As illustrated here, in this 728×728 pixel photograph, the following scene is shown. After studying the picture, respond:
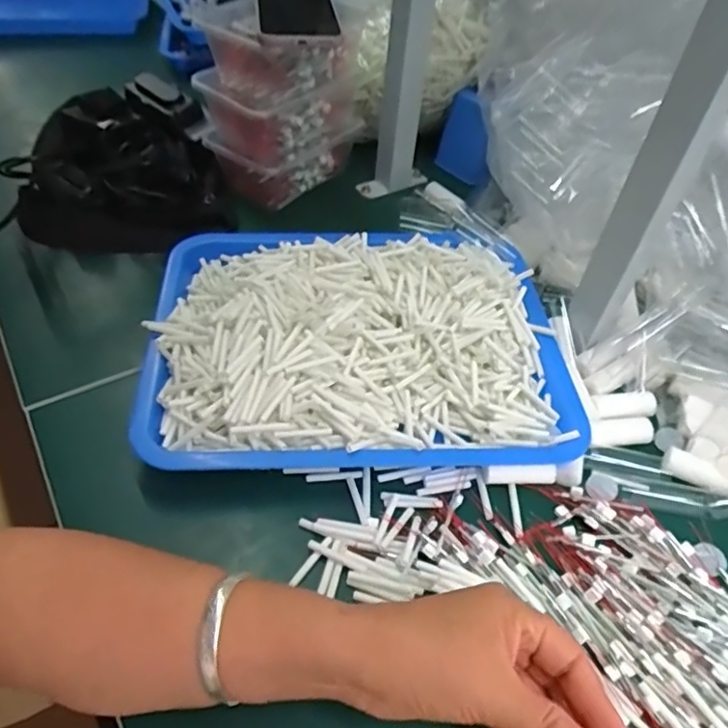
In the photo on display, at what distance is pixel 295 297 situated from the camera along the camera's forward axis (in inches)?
18.19

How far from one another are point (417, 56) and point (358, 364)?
33.1 cm

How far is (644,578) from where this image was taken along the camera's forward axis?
378mm

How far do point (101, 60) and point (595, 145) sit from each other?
709 millimetres

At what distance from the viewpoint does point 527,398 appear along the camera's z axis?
1.495ft

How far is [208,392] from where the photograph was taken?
40.8 centimetres

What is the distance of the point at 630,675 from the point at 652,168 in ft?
1.047

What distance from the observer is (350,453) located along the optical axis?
394mm

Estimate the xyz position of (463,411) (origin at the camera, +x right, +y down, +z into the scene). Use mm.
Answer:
(77, 37, 450)

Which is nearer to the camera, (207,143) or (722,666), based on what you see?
(722,666)

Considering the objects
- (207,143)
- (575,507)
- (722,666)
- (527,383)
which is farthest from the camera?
(207,143)

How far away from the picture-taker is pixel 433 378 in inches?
18.34

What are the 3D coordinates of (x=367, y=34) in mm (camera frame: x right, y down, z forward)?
(4, -369, 641)

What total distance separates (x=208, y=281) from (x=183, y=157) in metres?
0.186

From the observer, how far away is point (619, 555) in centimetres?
38.6

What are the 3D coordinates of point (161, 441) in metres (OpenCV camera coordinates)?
(-0.142, 0.054, 0.401)

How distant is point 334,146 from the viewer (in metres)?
0.638

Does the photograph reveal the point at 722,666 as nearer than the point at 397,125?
Yes

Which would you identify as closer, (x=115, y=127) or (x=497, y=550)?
(x=497, y=550)

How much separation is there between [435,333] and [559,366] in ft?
0.337

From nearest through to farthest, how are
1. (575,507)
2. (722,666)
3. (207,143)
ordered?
(722,666) → (575,507) → (207,143)

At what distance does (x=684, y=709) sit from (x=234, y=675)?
249 mm

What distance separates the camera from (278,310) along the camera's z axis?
17.18 inches
